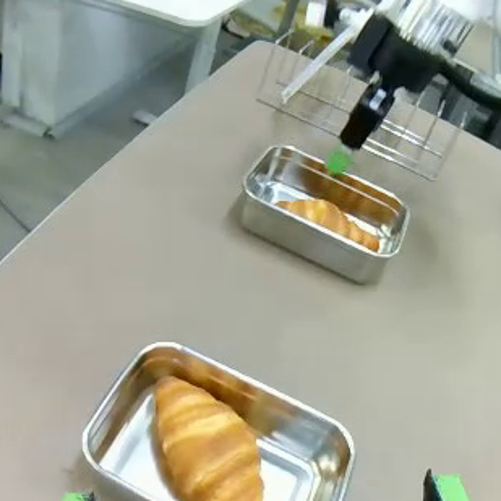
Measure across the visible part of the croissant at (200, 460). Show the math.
Real size: about 7.1 cm
Edge pixels: (164, 468), (256, 449)
Apparent size = sqrt((256 - 164)^2 + (468 - 449)^2) = 94 px
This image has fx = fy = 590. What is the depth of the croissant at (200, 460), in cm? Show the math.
Depth = focal length * real size / apparent size = 590 * 7.1 / 94 = 44.6 cm
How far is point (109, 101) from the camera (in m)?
2.419
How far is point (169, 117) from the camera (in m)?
0.769
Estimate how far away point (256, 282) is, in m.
0.608
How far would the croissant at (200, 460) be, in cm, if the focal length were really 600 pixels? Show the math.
Depth = focal length * real size / apparent size = 600 * 7.1 / 94 = 45.3 cm
